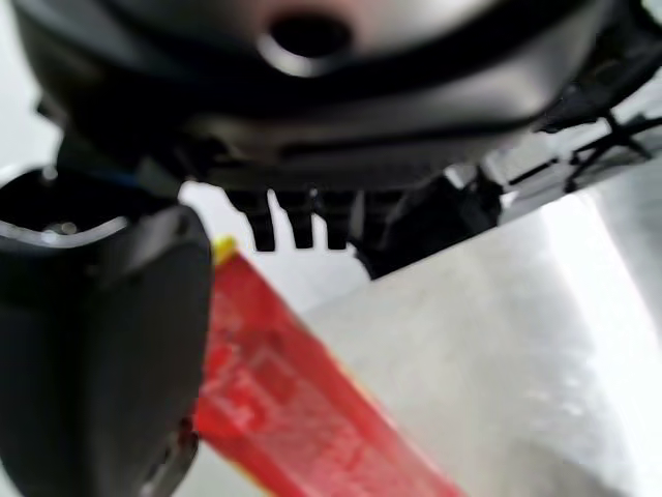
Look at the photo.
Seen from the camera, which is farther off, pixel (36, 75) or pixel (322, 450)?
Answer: pixel (322, 450)
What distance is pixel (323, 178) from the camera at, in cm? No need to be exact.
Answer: 7
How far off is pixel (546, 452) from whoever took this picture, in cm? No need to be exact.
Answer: 18
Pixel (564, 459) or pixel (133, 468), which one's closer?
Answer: pixel (133, 468)
